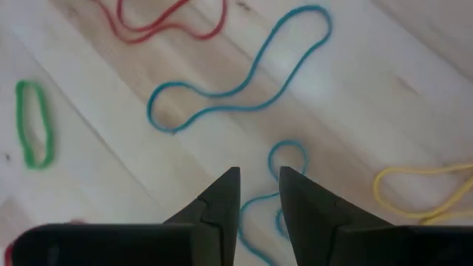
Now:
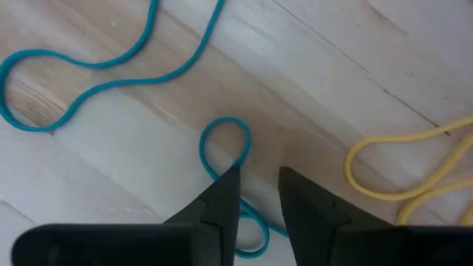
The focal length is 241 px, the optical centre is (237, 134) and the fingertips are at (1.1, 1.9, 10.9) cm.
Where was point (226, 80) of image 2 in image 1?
[294, 114]
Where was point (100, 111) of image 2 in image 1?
[207, 124]
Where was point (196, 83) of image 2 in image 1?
[274, 114]
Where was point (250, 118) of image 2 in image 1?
[307, 142]
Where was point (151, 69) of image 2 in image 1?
[246, 102]
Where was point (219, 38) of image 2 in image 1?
[293, 87]
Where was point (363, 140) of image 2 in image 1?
[387, 168]
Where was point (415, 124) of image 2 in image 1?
[429, 162]
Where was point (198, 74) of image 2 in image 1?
[276, 109]
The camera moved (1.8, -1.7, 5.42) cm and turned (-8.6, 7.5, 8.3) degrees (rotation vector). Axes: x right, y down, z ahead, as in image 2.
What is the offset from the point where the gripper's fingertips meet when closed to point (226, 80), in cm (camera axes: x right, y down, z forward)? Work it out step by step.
Same point in image 1: (294, 114)
Lens distortion: small
Without the rotation = (294, 114) rotated by (8.6, -7.5, -8.3) degrees = (257, 72)
Parallax in x = 257 - 226 = 31 px
Pixels from centre = 257 - 237 = 20 px
Depth = (focal length * move right - pixels from centre * move ahead) / parallax = (241 * 1.8 - 20 * 5.42) / 31 = (433.8 - 108.4) / 31 = 325.4 / 31 = 10.5 cm
Right of the camera = (x - centre x) * depth / focal length = (226 - 237) * 10.5 / 241 = -0.5 cm
Down from the camera = (y - centre y) * depth / focal length = (80 - 134) * 10.5 / 241 = -2.4 cm
Offset = (right, down, depth) - fingertips = (-0.5, -2.4, 10.5) - (1.1, 1.9, 10.9) = (-1.6, -4.3, -0.4) cm
Would closing now pinch that exact spot? no
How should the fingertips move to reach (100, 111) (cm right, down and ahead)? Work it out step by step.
Same point in image 1: (207, 124)
Lens distortion: small
Without the rotation = (207, 124) rotated by (8.6, -7.5, -8.3) degrees = (170, 94)
Parallax in x = 170 - 100 = 70 px
Pixels from centre = 170 - 237 = -67 px
Depth = (focal length * move right - pixels from centre * move ahead) / parallax = (241 * 1.8 - (-67) * 5.42) / 70 = (433.8 - (-363.14)) / 70 = 796.94 / 70 = 11.4 cm
Right of the camera = (x - centre x) * depth / focal length = (100 - 237) * 11.4 / 241 = -6.5 cm
Down from the camera = (y - centre y) * depth / focal length = (111 - 134) * 11.4 / 241 = -1.1 cm
Offset = (right, down, depth) - fingertips = (-6.5, -1.1, 11.4) - (1.1, 1.9, 10.9) = (-7.6, -3.0, 0.5) cm
Would closing now pinch that exact spot? no
